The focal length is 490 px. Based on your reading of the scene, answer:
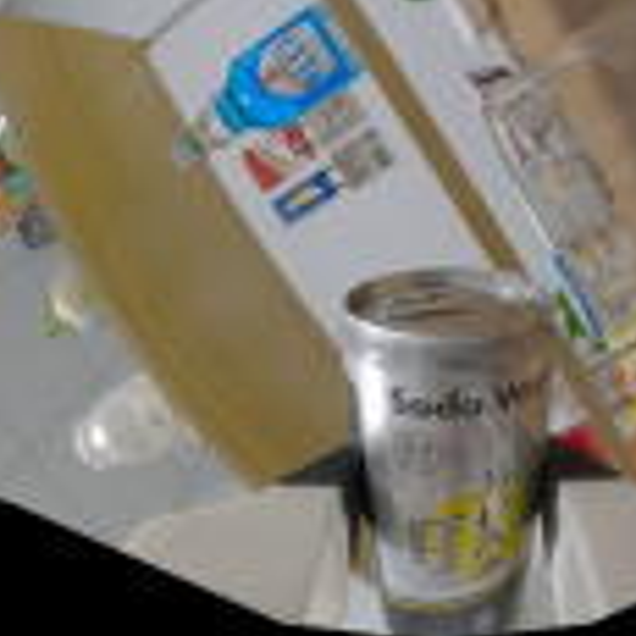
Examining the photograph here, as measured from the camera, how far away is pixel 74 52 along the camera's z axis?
263mm

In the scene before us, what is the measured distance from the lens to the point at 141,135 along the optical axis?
31.1 centimetres

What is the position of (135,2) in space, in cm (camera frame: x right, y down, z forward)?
(-99.4, -141.2, 186.4)

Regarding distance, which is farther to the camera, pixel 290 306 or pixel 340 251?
pixel 340 251

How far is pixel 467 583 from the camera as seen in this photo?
112mm

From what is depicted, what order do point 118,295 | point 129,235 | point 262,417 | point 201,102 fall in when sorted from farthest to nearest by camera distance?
point 201,102, point 262,417, point 129,235, point 118,295

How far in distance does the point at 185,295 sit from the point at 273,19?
1919 millimetres

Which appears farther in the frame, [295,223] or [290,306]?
[295,223]

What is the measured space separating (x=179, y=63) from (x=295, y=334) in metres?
2.018

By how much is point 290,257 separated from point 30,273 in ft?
4.036

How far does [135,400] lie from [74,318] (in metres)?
0.059

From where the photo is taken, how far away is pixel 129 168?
28.5 cm

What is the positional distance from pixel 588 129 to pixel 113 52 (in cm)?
35.9

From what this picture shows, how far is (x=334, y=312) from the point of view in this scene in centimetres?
225.1

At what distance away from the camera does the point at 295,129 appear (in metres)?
1.941

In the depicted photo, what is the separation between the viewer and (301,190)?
80.49 inches

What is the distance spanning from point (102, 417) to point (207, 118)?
20.0 centimetres

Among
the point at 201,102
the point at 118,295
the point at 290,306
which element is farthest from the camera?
the point at 201,102

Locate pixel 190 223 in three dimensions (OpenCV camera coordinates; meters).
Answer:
(-0.090, -0.060, 0.324)

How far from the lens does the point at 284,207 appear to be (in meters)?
2.091

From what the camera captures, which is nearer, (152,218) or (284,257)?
(152,218)

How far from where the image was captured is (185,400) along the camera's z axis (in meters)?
0.238

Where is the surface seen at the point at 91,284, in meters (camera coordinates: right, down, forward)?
(-0.114, -0.010, 0.222)
